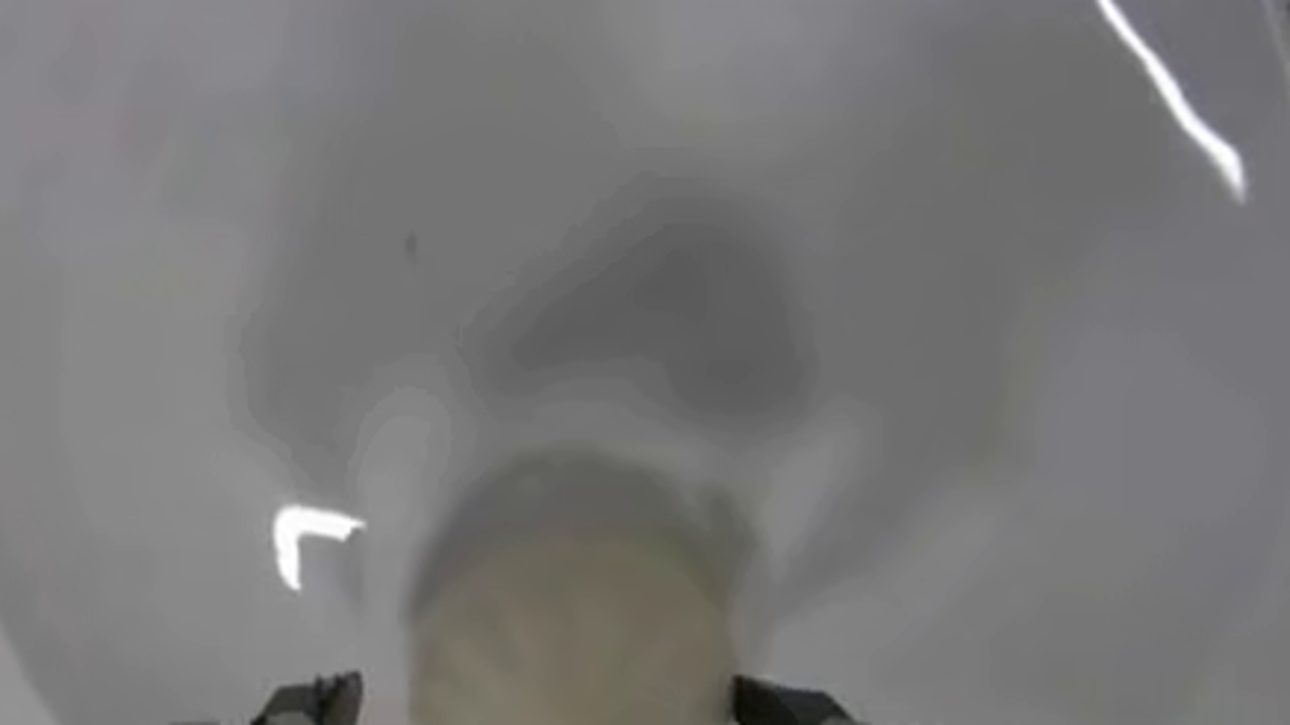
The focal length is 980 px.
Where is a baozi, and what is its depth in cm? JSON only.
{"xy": [572, 635], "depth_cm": 25.4}
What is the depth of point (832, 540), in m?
0.25
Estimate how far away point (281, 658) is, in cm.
25.1
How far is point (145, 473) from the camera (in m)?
0.24
